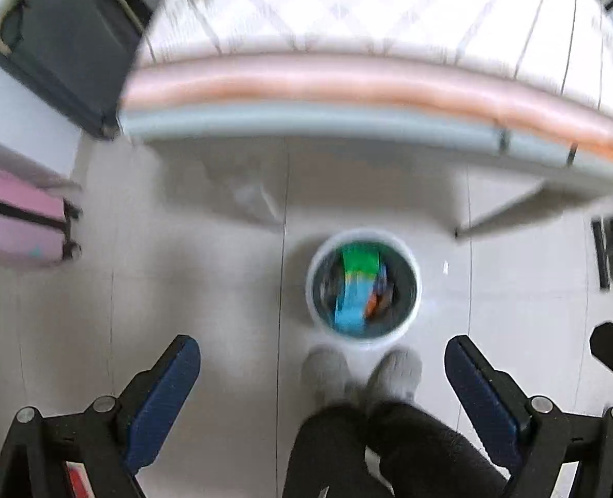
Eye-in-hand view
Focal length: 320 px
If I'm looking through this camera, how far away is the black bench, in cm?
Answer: I can't answer that: there isn't a black bench in the photo.
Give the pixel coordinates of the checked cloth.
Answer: [344, 0]
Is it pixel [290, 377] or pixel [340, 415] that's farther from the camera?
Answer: pixel [290, 377]
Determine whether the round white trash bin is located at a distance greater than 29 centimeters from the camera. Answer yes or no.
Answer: yes
